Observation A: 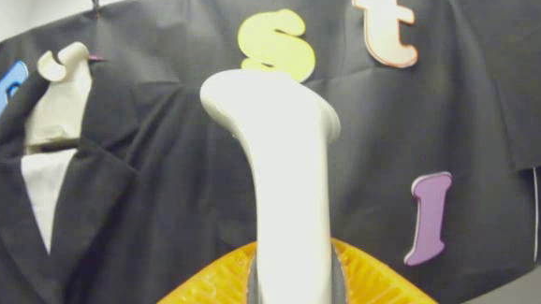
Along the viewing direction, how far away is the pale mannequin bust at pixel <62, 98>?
0.293 m
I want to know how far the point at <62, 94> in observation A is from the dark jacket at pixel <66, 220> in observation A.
0.171 m
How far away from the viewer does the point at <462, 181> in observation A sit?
0.730 m
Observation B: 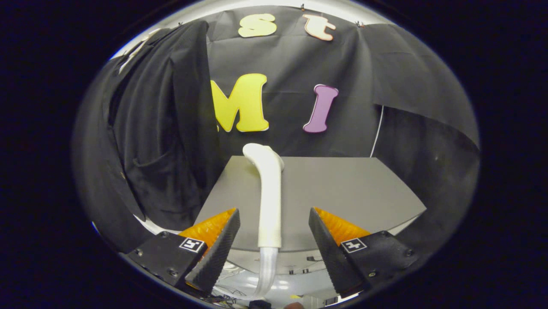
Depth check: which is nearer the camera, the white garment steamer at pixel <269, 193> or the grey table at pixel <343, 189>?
the white garment steamer
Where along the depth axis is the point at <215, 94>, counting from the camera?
0.549 m
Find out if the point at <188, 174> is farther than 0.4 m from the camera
no
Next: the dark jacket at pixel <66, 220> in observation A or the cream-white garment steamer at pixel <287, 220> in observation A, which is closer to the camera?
the cream-white garment steamer
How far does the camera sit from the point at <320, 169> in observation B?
0.375 m
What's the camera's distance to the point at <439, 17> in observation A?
0.741 m
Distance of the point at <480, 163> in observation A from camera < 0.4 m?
no
